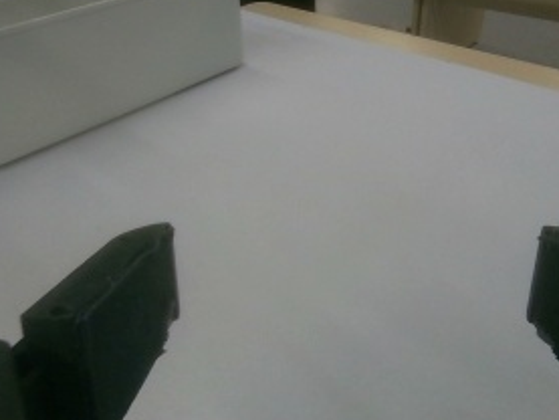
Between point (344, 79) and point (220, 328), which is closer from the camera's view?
point (220, 328)

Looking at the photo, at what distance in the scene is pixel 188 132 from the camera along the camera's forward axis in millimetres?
376

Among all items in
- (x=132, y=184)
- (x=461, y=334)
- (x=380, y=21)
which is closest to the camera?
(x=461, y=334)

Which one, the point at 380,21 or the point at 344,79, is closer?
the point at 344,79

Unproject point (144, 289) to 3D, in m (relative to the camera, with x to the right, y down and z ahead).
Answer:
(-0.024, 0.014, 0.080)

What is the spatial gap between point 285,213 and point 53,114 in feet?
0.69

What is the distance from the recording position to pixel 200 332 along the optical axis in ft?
0.73

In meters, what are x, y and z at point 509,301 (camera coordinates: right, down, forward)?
(0.117, 0.047, 0.213)

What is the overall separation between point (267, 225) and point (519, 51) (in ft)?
7.29

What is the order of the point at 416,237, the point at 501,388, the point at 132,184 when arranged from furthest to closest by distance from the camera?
the point at 132,184 > the point at 416,237 > the point at 501,388

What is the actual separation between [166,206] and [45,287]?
8.6cm

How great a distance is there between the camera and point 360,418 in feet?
0.59

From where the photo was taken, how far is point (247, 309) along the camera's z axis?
22.9 centimetres

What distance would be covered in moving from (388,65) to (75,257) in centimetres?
33.5

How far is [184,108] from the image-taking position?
40.8cm

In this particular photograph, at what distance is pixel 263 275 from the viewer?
0.25 meters

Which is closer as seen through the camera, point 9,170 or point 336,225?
point 336,225

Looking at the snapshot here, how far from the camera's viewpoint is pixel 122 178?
0.33 metres

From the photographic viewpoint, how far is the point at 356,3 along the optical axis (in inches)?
83.04

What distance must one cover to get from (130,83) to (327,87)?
0.576 feet

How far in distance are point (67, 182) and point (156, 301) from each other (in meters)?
0.29

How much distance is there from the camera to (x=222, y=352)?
0.695ft

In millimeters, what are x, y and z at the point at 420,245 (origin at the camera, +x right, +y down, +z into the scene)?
(82, 21, 249)
